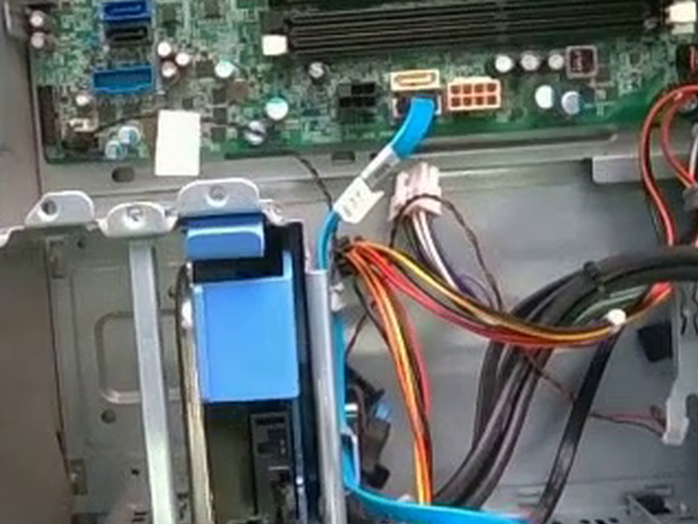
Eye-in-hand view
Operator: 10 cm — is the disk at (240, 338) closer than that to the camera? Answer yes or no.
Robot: No.
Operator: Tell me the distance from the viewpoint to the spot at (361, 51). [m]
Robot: Roughly 0.330 m from the viewpoint.
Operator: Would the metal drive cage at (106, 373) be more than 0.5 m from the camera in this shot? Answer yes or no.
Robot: No.
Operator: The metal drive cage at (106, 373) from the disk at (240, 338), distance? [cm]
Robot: Just about 18.1 cm.
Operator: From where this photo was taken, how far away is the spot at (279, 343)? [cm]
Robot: I'd estimate 19.5 cm.
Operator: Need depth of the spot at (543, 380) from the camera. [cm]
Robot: Approximately 36.6 cm.
